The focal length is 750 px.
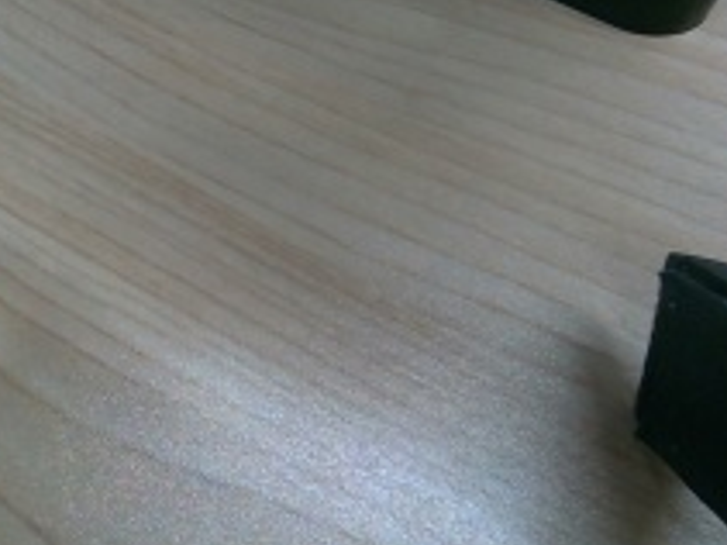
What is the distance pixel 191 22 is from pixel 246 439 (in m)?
0.07

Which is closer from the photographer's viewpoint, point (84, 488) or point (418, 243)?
point (84, 488)

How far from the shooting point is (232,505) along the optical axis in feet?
0.30

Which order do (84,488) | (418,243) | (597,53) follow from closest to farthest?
(84,488)
(418,243)
(597,53)

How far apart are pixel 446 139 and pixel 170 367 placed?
5.6 cm

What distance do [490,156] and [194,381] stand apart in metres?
0.06

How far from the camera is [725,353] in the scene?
0.265 feet

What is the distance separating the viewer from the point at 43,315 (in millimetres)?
99

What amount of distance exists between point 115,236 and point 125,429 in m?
0.03

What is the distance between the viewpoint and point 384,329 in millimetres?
106

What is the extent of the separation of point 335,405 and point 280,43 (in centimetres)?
6.2

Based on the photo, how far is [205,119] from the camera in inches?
4.58

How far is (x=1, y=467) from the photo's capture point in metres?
0.09

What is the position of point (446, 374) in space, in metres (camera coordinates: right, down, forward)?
(0.011, 0.014, 0.104)

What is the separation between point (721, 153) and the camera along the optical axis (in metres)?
0.13

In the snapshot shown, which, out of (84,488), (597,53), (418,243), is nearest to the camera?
(84,488)

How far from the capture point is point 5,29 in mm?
119

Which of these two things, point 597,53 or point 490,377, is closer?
point 490,377

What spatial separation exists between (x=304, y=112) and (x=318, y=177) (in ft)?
0.04

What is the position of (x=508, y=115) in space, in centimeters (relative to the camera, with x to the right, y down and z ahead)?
(2.3, -2.5, 12.5)

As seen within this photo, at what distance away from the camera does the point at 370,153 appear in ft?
0.39

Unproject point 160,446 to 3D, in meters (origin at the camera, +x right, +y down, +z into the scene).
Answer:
(-0.026, 0.022, 0.094)
